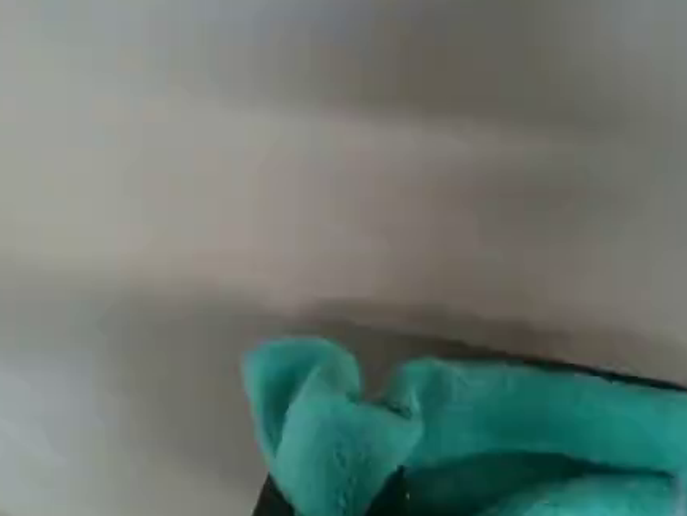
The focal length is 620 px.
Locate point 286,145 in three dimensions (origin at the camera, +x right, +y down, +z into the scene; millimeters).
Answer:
(-16, -31, 175)

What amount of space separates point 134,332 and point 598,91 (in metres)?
0.165

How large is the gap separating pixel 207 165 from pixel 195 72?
0.085 feet

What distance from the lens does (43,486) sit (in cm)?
26.5

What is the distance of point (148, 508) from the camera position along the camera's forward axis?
26.1cm

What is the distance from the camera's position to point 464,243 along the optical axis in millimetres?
179

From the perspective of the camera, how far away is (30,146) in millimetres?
190

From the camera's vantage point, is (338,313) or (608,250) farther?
(338,313)

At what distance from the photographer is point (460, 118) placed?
0.163 meters

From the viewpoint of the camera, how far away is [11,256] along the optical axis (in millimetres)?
210

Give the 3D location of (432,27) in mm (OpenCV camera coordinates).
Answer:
(22, -56, 154)

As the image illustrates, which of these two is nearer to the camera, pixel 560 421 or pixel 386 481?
pixel 386 481

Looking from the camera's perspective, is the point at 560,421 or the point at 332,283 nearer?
the point at 560,421

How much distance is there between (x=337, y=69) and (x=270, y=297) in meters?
0.075

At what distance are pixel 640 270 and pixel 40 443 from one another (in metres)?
0.236

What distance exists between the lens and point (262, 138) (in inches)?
6.91

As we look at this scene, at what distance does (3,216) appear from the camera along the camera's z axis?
0.666 feet

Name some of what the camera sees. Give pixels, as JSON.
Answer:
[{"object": "green cloth", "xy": [530, 467]}]
